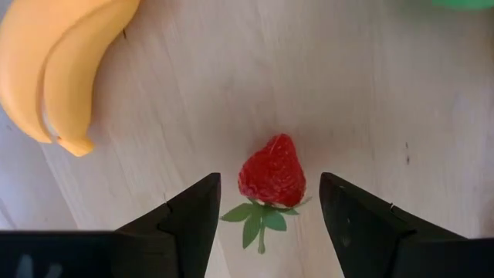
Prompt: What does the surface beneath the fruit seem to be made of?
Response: Wood

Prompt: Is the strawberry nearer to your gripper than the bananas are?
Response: Yes, it is.

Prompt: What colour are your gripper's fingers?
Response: Black

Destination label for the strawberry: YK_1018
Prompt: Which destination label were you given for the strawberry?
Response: YK_1018

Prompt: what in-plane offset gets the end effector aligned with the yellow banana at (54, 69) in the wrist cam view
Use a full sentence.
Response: For a straight-on approach to the yellow banana at (54, 69), shift the end effector 3 inches left and 2 inches up.

